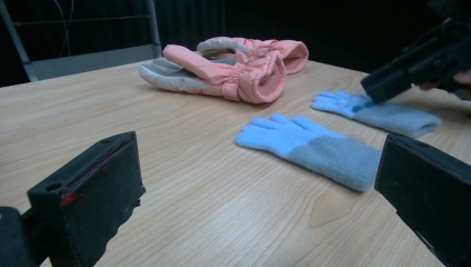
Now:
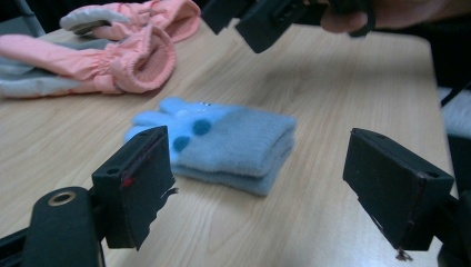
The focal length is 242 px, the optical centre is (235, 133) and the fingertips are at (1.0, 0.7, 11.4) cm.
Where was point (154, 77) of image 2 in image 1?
[269, 93]
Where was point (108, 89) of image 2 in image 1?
[231, 95]
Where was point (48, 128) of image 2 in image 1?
[182, 112]
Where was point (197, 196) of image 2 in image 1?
[303, 183]
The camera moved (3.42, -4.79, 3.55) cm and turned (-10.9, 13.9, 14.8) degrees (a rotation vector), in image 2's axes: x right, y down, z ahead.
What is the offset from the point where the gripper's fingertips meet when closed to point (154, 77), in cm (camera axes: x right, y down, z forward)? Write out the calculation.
Match in image 1: (269, 93)
Lens distortion: small
Corrected for the turn = (269, 93) rotated by (10.9, -13.9, -14.8) degrees = (192, 44)
Parallax in x = 192 - 154 = 38 px
Pixels from centre = 192 - 235 = -43 px
Depth = (focal length × move right - pixels from centre × move ahead) / parallax = (242 × 3.42 - (-43) × 3.55) / 38 = (827.64 - (-152.65)) / 38 = 980.29 / 38 = 25.8 cm
Right of the camera = (x - centre x) × depth / focal length = (154 - 235) × 25.8 / 242 = -8.6 cm
Down from the camera = (y - centre y) × depth / focal length = (77 - 133) × 25.8 / 242 = -6.0 cm
Offset = (right, down, depth) - fingertips = (-8.6, -6.0, 25.8) - (1.0, 0.7, 11.4) = (-9.6, -6.7, 14.4) cm
Between the fingers? no
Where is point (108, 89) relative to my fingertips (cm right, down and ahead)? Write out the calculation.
Match in image 1: (231, 95)
Lens distortion: small
Corrected for the turn = (231, 95) rotated by (10.9, -13.9, -14.8) degrees = (153, 54)
Parallax in x = 153 - 108 = 45 px
Pixels from centre = 153 - 235 = -82 px
Depth = (focal length × move right - pixels from centre × move ahead) / parallax = (242 × 3.42 - (-82) × 3.55) / 45 = (827.64 - (-291.1)) / 45 = 1118.74 / 45 = 24.9 cm
Right of the camera ≈ -13.2 cm
Down from the camera ≈ -4.6 cm
Offset = (right, down, depth) - fingertips = (-13.2, -4.6, 24.9) - (1.0, 0.7, 11.4) = (-14.2, -5.3, 13.5) cm
Between the fingers? no
